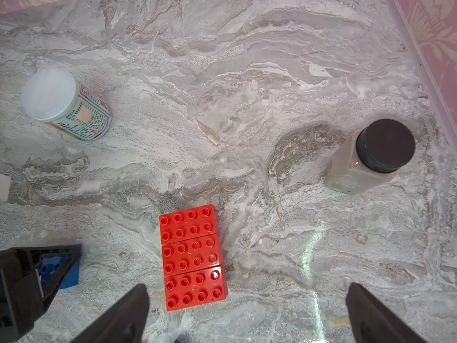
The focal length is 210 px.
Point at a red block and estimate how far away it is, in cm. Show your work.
Location: (187, 255)
Edges: (162, 261), (220, 248)
Span in the image = √((220 − 162)² + (261 − 248)²) = 59 px
Physical span ≈ 6.6 cm
Distance from the camera = focal length × physical span / span in the image = 210 × 6.6 / 59 = 23.5 cm
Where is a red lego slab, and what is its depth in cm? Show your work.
Location: (193, 288)
Edges: (165, 294), (225, 281)
Span in the image = √((225 − 165)² + (294 − 281)²) = 61 px
Physical span ≈ 6.6 cm
Distance from the camera = focal length × physical span / span in the image = 210 × 6.6 / 61 = 22.7 cm
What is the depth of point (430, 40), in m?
0.348
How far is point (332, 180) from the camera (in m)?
0.246
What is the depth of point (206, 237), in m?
0.232
